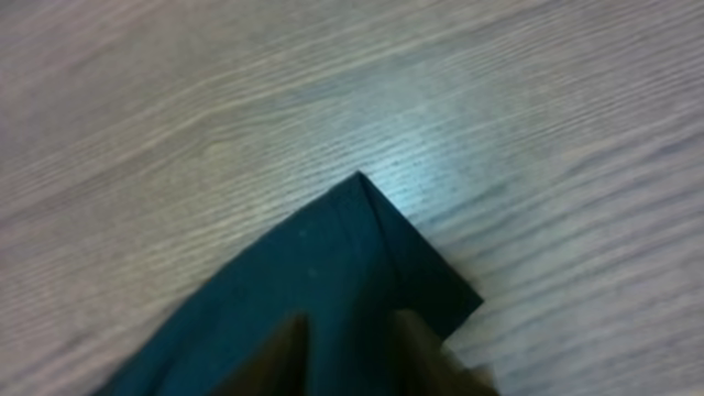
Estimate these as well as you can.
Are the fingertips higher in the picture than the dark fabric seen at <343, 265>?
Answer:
no
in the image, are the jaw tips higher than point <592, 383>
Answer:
yes
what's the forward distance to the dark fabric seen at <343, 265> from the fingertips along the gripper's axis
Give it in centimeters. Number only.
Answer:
9.2
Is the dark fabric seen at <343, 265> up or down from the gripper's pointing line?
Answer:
down
